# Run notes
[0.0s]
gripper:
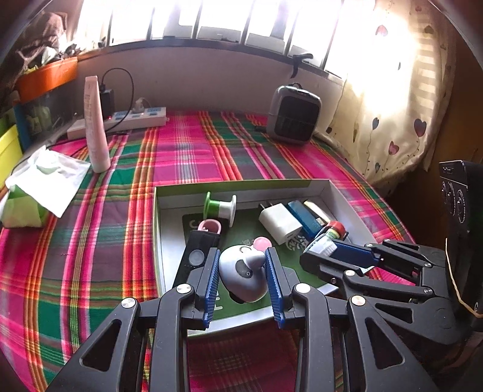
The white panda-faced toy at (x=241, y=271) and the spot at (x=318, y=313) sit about 0.054m from each other.
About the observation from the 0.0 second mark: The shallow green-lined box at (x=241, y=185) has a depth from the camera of 0.213m.
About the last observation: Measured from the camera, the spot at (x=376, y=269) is 0.197m away.
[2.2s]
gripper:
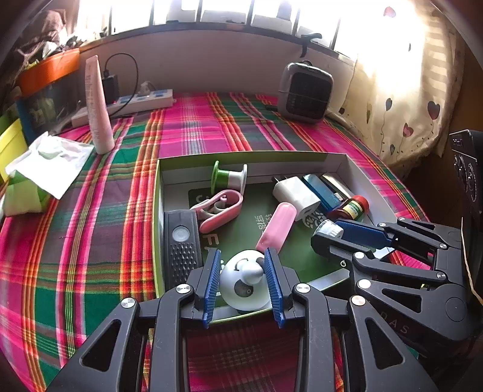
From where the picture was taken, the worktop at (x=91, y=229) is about 0.137m away.
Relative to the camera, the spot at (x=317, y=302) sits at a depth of 0.067m.
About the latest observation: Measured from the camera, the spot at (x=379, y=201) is 0.181m away.
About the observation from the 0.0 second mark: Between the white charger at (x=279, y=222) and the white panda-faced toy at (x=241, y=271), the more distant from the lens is the white charger.
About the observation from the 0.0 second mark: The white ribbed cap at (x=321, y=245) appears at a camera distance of 0.142m.
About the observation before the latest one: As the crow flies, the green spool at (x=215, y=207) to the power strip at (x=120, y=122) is 0.324m.
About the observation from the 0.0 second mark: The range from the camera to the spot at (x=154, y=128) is 0.353m.
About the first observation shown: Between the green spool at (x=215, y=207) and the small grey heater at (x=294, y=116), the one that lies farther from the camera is the small grey heater.
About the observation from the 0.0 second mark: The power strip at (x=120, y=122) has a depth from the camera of 0.314m.
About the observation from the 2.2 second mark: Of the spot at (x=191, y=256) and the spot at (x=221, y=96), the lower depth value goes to the spot at (x=191, y=256).
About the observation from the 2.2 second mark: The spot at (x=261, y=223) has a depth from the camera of 0.171m.
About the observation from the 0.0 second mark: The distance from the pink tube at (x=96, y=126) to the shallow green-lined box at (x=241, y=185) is 0.213m.
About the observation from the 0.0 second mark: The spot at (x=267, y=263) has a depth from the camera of 0.103m.
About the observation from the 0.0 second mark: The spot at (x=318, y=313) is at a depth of 0.059m.
